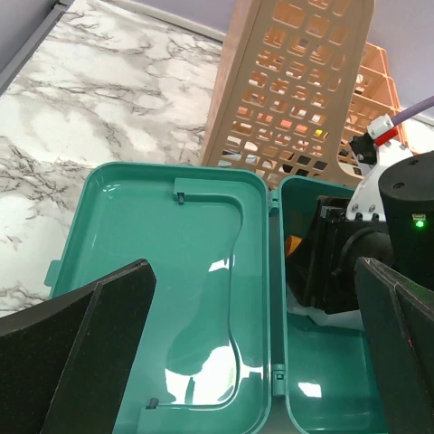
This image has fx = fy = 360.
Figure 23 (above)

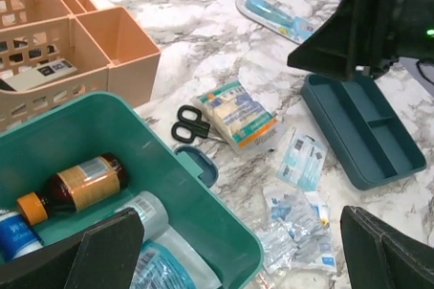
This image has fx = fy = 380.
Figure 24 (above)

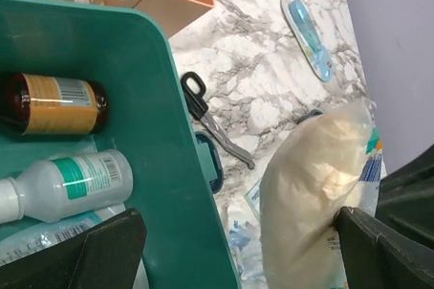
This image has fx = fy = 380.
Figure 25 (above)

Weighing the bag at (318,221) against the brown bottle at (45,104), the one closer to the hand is the bag.
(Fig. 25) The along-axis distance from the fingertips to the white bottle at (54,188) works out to 7.3 cm.
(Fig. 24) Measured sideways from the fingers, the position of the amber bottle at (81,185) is 16.6 cm to the left.
